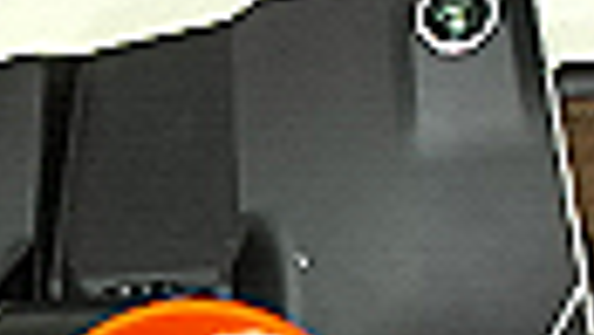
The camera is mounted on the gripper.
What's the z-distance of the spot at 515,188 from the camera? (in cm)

Maybe 40.8cm.

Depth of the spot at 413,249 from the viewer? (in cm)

41.8cm, roughly.

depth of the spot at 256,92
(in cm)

About 48.4cm from the camera.

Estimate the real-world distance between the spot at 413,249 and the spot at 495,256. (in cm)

Straight line: 5.2cm.

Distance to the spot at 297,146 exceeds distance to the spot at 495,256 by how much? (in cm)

by 6.1cm

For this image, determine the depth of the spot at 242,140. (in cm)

That's 47.8cm.

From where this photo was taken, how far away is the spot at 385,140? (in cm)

Close to 44.4cm.

